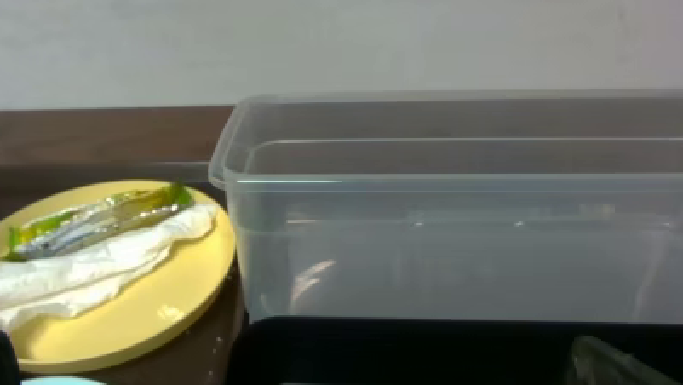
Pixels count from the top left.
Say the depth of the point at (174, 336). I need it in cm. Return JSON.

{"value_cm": 31.5}

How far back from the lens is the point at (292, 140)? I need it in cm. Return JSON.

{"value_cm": 38.9}

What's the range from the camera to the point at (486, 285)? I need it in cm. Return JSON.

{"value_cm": 29.3}

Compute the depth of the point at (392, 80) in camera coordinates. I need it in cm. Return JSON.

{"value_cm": 60.0}

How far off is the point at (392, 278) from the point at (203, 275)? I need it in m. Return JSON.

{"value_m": 0.132}

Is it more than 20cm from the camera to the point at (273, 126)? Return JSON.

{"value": true}

